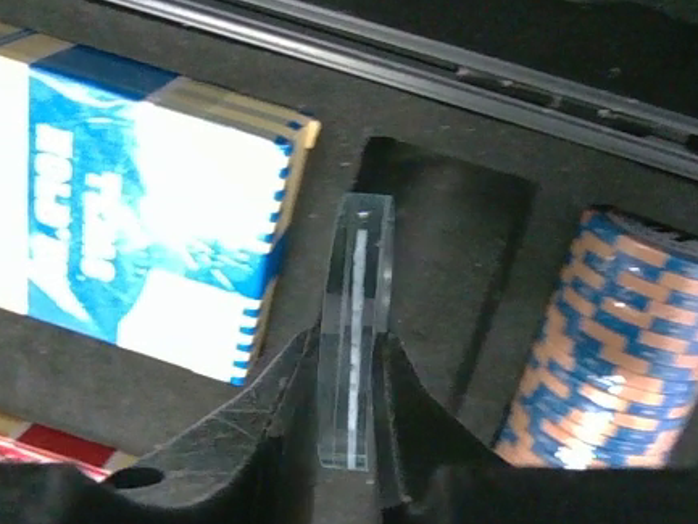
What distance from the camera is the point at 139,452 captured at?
7.75 inches

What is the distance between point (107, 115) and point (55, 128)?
0.013m

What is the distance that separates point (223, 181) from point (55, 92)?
39 mm

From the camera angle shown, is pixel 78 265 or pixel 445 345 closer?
pixel 78 265

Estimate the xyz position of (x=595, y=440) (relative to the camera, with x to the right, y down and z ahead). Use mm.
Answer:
(55, 40, 154)

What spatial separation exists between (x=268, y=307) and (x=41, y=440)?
0.079 meters

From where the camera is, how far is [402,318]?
0.634 ft

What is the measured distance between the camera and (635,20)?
13.9 centimetres

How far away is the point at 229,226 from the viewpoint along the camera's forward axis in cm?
15.4

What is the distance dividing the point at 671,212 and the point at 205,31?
109 millimetres

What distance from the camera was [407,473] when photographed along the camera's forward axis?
75 mm

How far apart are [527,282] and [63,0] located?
12.3 centimetres

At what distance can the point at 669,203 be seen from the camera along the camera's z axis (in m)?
0.150

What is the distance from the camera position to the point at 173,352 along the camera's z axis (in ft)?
0.568

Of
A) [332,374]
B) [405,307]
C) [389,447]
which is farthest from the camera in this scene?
[405,307]

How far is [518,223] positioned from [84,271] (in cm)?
10.3

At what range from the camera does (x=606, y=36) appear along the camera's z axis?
13.9 centimetres

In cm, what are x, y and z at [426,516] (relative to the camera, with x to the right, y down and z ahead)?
(0.4, 1.4, 3.9)

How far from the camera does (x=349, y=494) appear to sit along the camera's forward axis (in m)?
0.217

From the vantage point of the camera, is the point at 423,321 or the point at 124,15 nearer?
the point at 124,15

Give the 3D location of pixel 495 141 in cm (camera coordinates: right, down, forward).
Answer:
(3.2, -2.6, 15.2)

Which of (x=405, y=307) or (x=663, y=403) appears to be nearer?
(x=663, y=403)

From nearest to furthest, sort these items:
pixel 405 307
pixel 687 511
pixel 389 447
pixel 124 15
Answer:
pixel 687 511
pixel 389 447
pixel 124 15
pixel 405 307
